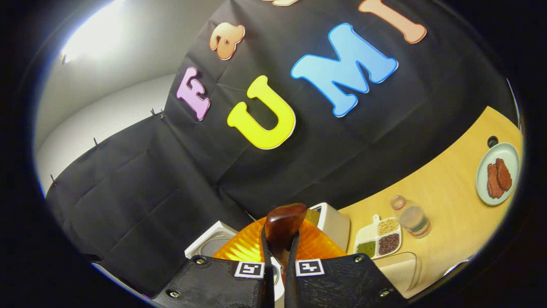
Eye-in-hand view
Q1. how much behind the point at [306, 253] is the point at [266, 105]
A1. Roughly 0.651 m.

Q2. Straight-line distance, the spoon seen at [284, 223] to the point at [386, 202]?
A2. About 0.576 m, straight-line.

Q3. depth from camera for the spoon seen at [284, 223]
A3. It's about 0.099 m away.

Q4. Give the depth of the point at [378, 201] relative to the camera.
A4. It's roughly 0.522 m from the lens.

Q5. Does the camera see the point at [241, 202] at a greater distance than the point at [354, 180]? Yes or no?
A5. Yes.

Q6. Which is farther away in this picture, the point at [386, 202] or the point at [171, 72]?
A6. The point at [171, 72] is deeper.

